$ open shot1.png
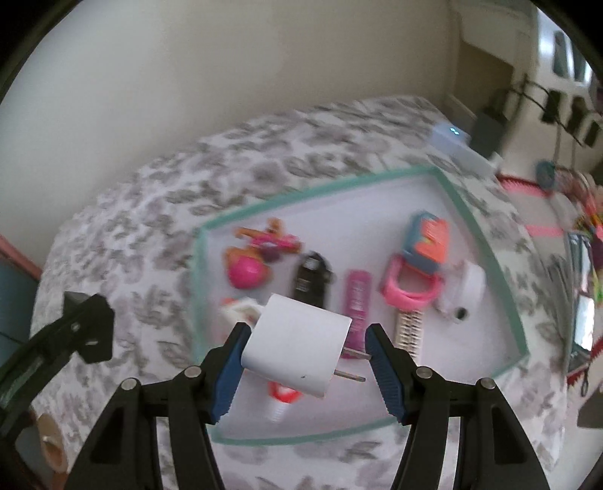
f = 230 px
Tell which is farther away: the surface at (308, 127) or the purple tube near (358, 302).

The surface at (308, 127)

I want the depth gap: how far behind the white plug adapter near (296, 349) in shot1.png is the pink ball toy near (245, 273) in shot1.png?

0.108 m

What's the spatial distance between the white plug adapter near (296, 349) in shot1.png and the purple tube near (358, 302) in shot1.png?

0.112 m

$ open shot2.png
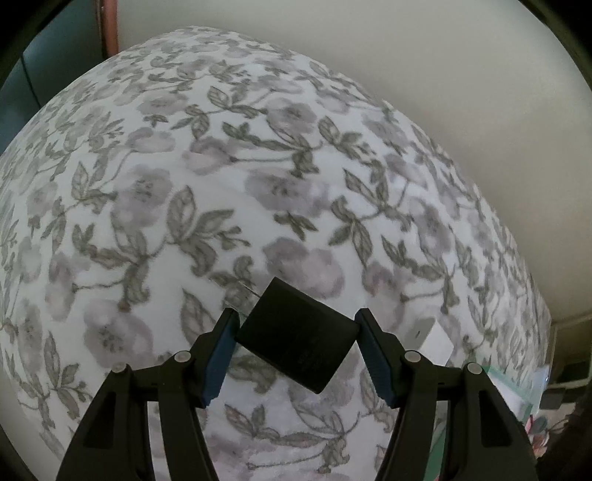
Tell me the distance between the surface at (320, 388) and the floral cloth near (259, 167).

0.188 m

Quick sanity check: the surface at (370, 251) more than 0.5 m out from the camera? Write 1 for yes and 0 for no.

0

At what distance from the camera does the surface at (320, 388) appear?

0.094 m

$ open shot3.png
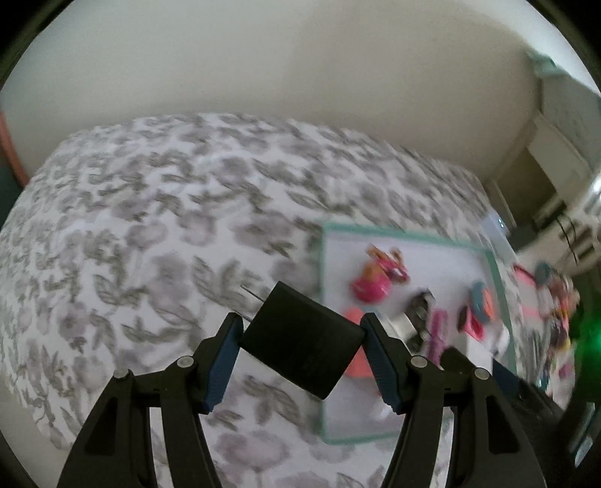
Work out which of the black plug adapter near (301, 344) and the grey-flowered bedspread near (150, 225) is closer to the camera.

The black plug adapter

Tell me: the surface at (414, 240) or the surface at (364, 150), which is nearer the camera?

The surface at (414, 240)

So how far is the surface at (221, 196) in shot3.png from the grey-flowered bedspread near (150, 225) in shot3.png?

0.110 m

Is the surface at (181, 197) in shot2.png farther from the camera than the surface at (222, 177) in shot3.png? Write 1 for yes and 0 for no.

0

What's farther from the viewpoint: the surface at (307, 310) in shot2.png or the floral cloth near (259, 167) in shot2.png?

The floral cloth near (259, 167) in shot2.png

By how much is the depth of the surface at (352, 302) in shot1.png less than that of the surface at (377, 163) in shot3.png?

0.188 m

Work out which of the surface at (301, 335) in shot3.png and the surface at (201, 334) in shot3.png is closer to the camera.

The surface at (301, 335) in shot3.png

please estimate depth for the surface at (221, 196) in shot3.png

0.303 m

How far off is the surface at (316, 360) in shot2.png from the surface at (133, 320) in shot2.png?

0.139 m

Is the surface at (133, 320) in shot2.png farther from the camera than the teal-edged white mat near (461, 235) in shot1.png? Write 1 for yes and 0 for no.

0

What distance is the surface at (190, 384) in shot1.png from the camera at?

0.068 m

